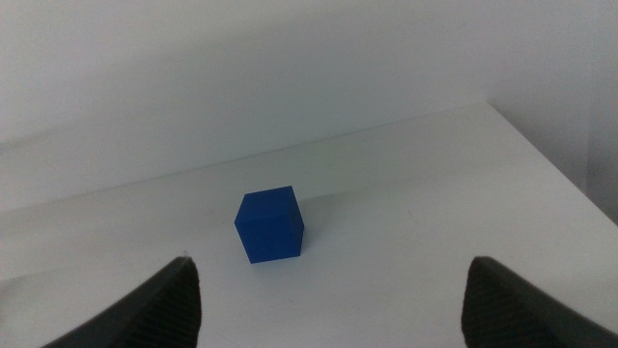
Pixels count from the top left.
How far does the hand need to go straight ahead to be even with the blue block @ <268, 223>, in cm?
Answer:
25.8 centimeters
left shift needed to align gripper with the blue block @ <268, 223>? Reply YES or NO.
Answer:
YES
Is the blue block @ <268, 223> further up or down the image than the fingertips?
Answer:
up
